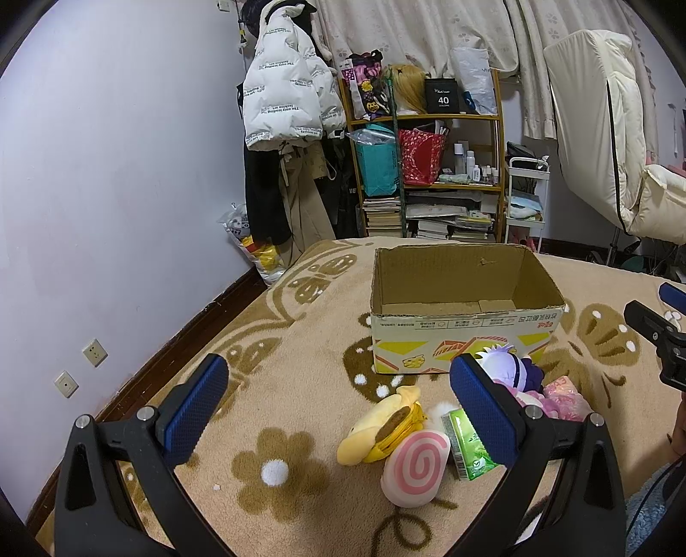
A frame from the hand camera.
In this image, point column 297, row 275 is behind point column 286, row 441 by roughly 346 millimetres.
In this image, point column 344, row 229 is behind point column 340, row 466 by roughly 1121 millimetres.
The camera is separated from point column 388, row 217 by 1200 millimetres.
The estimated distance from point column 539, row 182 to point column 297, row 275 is 1303 millimetres.
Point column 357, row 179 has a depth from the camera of 1183 millimetres.
